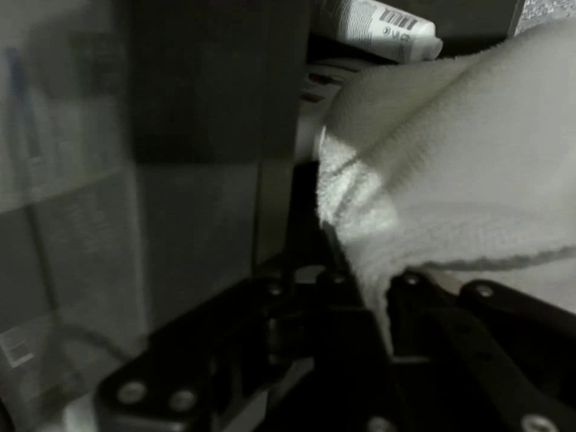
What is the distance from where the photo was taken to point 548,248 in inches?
5.57

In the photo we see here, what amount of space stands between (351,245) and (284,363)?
1.86 inches

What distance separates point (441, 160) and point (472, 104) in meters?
0.02

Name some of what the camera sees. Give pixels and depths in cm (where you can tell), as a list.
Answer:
- white cloth (474, 162): 14.3 cm
- white tube (388, 30)

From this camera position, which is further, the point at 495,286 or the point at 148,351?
the point at 495,286

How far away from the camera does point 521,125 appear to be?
0.14 meters

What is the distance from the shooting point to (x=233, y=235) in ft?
0.39

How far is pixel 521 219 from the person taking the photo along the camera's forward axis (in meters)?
0.14

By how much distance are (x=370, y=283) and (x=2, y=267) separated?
14.1cm

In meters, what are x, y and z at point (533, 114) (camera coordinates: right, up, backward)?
(0.076, 0.032, -0.141)

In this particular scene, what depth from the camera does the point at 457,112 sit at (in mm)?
145

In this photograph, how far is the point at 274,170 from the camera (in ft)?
0.39

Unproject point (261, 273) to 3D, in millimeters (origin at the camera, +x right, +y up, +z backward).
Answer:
(-8, -17, -133)

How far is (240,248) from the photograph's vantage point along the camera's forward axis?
0.403 feet

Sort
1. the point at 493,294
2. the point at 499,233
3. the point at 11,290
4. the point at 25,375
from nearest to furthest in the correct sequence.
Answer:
the point at 493,294 → the point at 499,233 → the point at 11,290 → the point at 25,375

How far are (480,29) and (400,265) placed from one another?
0.745ft

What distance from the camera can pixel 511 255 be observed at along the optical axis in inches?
5.50
